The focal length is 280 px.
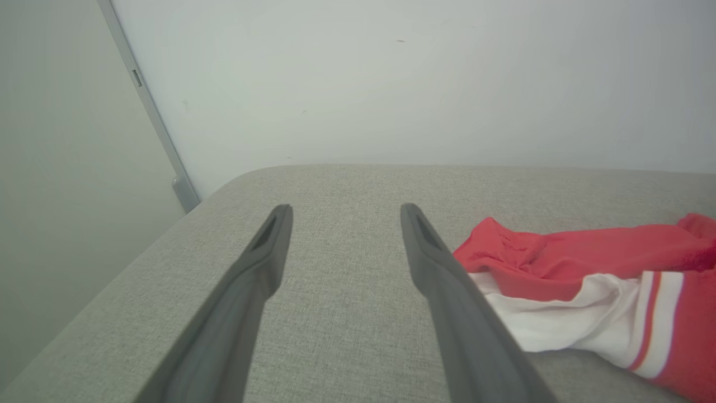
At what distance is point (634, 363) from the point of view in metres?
0.143

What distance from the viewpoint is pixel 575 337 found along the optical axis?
14.9 centimetres

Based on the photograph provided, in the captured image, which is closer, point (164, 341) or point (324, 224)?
point (164, 341)

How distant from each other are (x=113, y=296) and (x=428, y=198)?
355mm

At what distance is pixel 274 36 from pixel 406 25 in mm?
251

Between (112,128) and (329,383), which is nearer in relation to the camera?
(329,383)

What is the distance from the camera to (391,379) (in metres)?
0.169

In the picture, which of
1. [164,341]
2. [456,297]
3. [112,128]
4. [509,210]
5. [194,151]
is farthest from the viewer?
[194,151]

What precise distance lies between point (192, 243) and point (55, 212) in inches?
15.76

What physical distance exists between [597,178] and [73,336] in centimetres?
58.7

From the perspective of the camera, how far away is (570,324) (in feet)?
0.499

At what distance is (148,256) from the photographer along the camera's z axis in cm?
31.9

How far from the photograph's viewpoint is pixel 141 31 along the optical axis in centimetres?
57.3

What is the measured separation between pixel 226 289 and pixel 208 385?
0.021 meters

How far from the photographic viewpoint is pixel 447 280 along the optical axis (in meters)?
0.069

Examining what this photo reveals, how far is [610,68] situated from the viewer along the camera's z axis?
0.421 metres

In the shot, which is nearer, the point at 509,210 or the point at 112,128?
the point at 509,210

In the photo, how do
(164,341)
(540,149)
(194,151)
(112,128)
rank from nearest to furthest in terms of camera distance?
(164,341) → (540,149) → (112,128) → (194,151)

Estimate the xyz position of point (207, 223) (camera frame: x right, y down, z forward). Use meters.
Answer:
(-0.189, 0.038, 0.350)

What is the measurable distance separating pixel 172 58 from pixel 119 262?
0.477m

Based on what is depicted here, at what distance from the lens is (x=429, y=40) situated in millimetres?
465

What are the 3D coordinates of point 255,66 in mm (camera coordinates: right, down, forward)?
(-207, -265, 563)

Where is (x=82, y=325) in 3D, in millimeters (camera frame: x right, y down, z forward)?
(-258, 125, 245)
